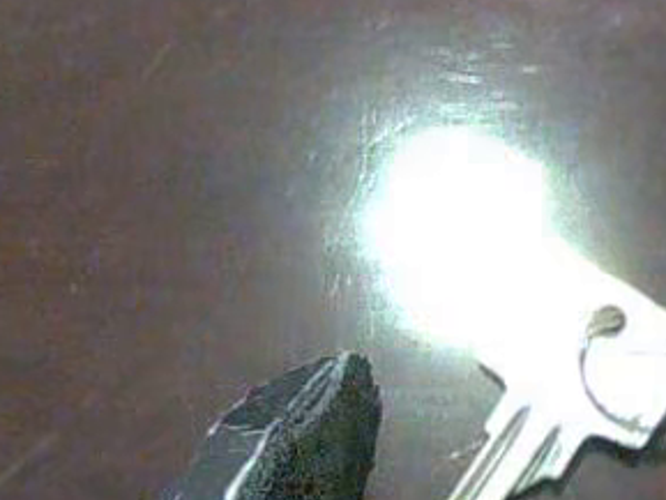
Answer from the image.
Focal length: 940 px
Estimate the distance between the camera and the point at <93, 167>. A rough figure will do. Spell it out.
Six inches
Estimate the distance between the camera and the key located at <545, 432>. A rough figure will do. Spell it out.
Four inches
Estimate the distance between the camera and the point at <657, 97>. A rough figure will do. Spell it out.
Five inches
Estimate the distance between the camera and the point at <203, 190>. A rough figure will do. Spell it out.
Five inches
